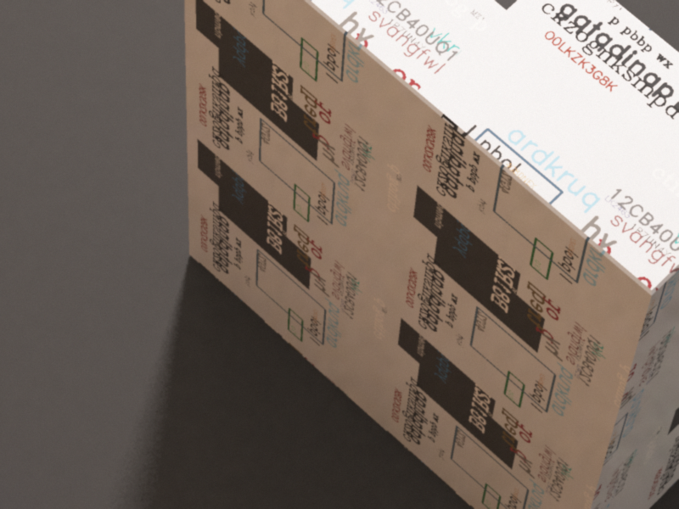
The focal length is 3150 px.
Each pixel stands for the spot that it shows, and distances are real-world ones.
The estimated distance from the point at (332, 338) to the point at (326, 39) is 17 cm.
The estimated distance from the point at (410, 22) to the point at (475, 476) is 20 cm.
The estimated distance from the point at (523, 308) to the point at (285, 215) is 11 cm.
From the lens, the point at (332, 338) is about 97 cm away.
